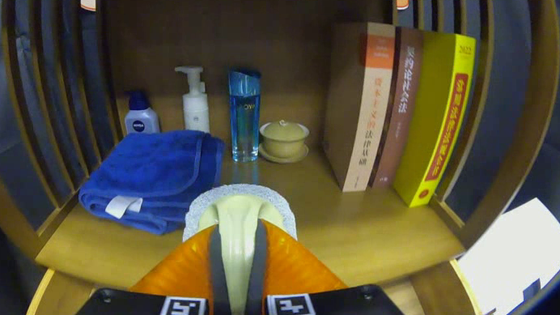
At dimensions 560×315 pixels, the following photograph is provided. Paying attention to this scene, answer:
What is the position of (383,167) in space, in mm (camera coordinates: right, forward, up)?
(173, 421, -23)

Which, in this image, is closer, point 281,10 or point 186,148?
point 186,148

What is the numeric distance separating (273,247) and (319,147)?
475 millimetres

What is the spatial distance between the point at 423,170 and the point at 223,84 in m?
0.398

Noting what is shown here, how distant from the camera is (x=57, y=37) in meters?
0.243

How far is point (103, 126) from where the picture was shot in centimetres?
43.8

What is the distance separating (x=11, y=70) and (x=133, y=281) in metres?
0.322

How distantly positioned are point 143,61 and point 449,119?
0.538m

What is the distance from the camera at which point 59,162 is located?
29.4cm

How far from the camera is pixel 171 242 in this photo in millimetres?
307

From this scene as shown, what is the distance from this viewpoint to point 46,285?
0.196 m

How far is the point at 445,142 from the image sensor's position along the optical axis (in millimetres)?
325

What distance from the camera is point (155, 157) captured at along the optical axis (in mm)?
346

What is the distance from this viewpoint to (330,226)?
1.182 ft

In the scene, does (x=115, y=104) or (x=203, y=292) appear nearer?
(x=203, y=292)

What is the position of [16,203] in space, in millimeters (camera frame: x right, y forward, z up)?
(-314, 199, -86)

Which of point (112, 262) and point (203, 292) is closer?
point (203, 292)
